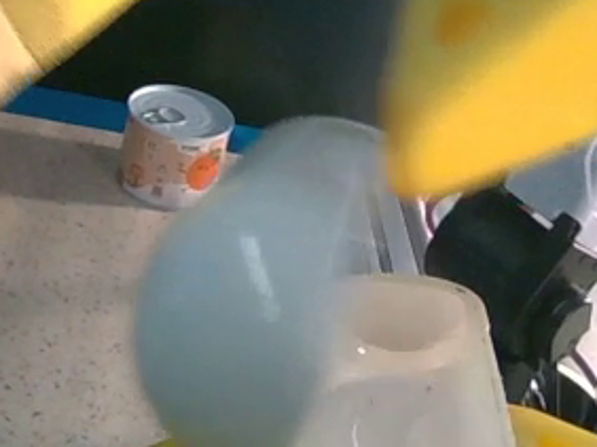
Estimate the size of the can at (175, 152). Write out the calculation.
Actual span ~ 9.1 cm
Endpoints: (168, 207), (184, 87)
Apparent span = sqrt((184 - 168)**2 + (207 - 87)**2) = 121 px
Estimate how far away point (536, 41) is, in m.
0.081
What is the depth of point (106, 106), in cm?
70.2
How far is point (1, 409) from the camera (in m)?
0.412
